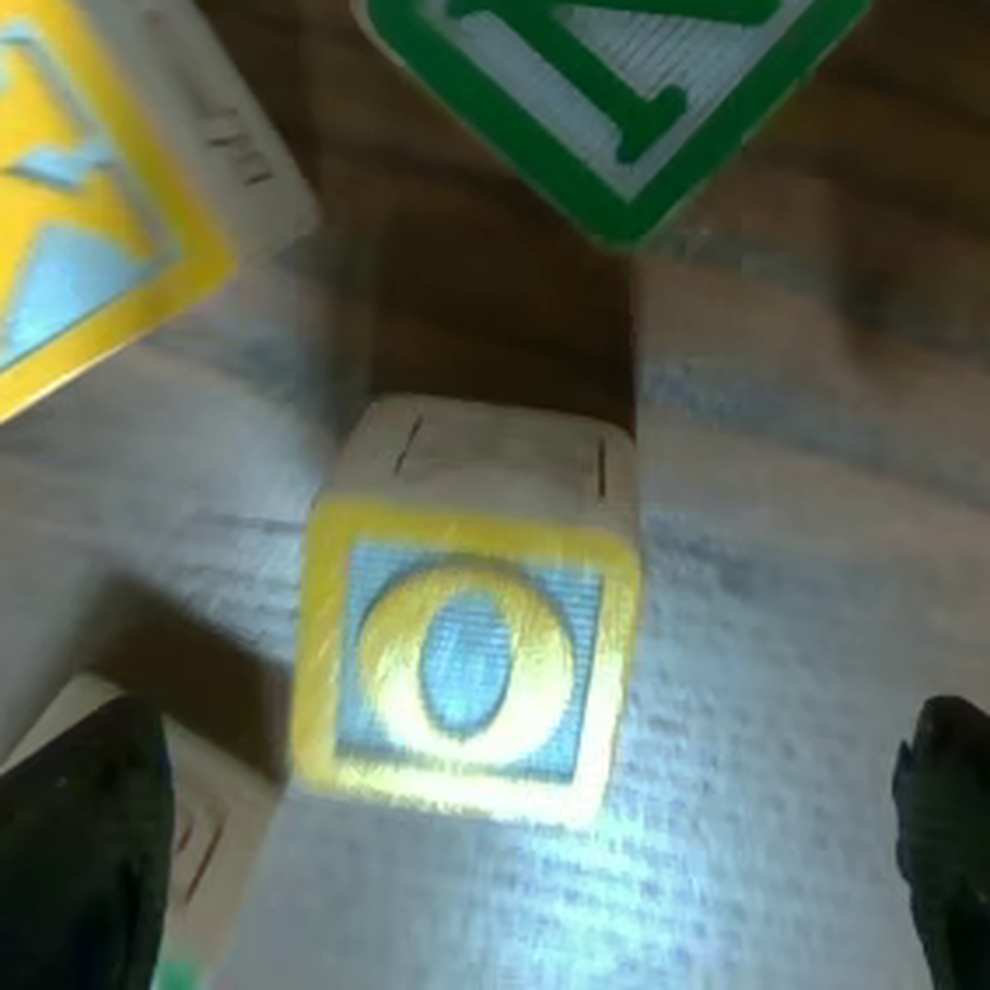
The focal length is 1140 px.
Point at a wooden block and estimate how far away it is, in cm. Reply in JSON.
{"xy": [474, 522], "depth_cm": 9.8}
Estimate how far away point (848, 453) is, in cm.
12.6
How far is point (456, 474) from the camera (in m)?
0.11
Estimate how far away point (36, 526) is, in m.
0.13
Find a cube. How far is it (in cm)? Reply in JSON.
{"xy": [33, 173], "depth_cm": 9.2}
